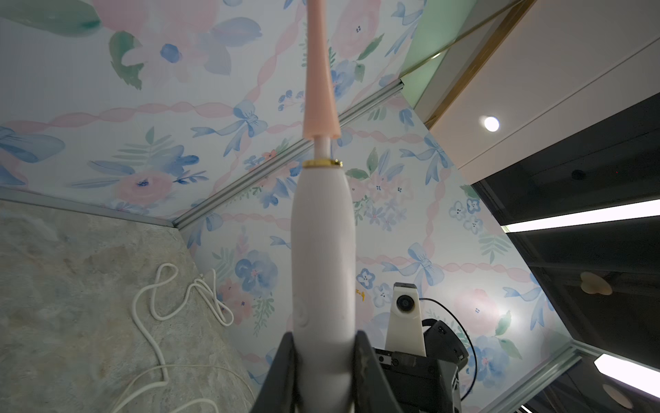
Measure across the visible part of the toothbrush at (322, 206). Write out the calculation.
True span: about 2.0 cm
Endpoints: (292, 206), (352, 206)
Apparent span = 352 - 292 = 60 px
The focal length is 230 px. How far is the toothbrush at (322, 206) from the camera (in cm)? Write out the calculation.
Distance from the camera = focal length * true span / apparent span = 230 * 2.0 / 60 = 7.7 cm
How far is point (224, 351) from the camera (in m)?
0.64
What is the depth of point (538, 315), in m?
0.73
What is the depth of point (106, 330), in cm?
38.5
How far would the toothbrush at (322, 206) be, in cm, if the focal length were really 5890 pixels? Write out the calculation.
Distance from the camera = focal length * true span / apparent span = 5890 * 2.0 / 60 = 196.3 cm
